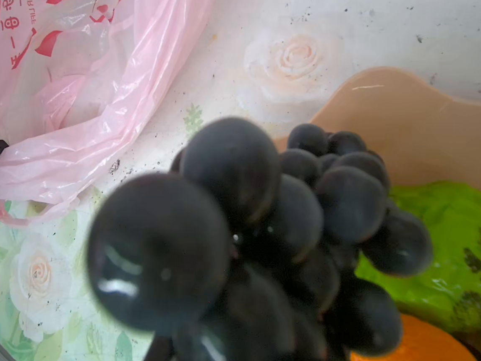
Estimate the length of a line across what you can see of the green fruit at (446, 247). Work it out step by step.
Actual size ≈ 6.2 cm
Edges: (416, 316), (473, 188)
Size in the image = √((473 - 416)² + (316 - 188)²) = 140 px
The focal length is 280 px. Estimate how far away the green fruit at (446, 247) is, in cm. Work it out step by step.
Distance from the camera = focal length × actual size / size in the image = 280 × 6.2 / 140 = 12.4 cm
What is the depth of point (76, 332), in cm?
30.2
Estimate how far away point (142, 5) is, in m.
0.197
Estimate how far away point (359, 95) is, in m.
0.162
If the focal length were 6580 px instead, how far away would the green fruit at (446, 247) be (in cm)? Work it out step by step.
Distance from the camera = focal length × actual size / size in the image = 6580 × 6.2 / 140 = 291.4 cm
